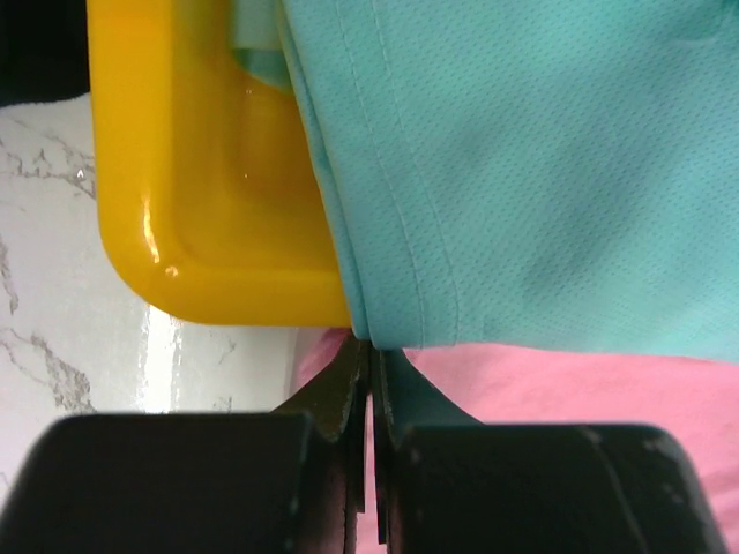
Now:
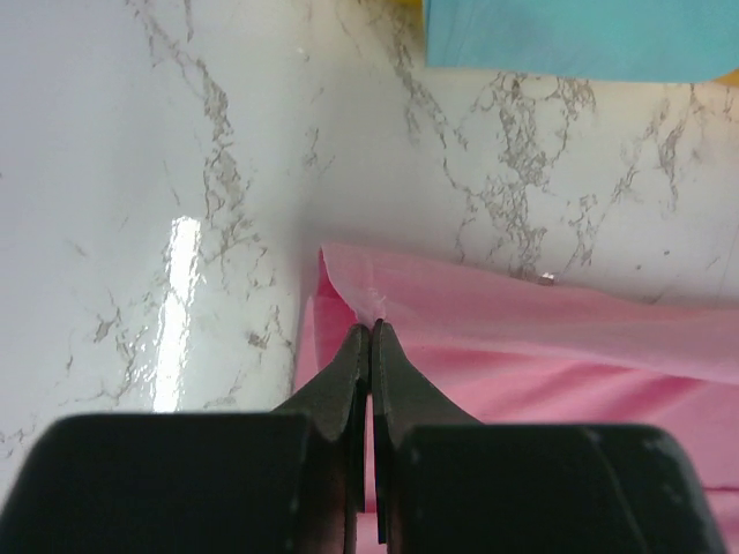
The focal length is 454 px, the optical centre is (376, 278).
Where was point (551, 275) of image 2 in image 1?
hidden
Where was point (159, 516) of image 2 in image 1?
on the gripper
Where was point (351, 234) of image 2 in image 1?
hidden
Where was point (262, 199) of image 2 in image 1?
hidden
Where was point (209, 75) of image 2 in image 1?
[55, 353]
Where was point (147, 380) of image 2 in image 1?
out of view
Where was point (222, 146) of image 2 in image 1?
hidden
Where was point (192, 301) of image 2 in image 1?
out of view
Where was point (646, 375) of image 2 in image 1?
out of view
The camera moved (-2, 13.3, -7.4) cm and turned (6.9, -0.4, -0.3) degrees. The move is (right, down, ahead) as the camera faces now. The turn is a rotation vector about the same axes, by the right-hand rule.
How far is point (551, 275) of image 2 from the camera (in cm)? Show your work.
In image 1: hidden, so can't triangulate
Depth by eye ≈ 26.9 cm
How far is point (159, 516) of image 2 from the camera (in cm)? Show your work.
In image 1: it moves with the camera, so can't triangulate
Depth by eye ≈ 3.0 cm
